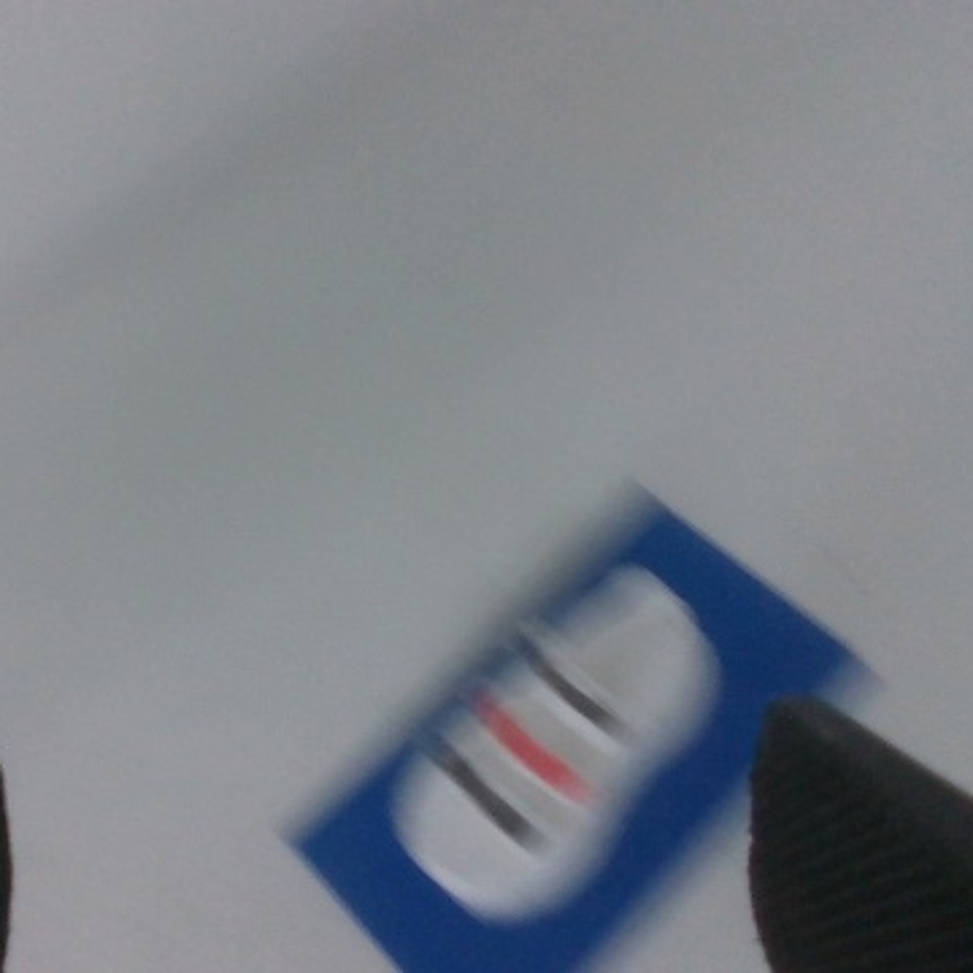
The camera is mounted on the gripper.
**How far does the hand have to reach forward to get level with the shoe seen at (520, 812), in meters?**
Something like 0.253 meters.

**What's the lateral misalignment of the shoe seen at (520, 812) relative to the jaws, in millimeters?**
59 millimeters to the right.

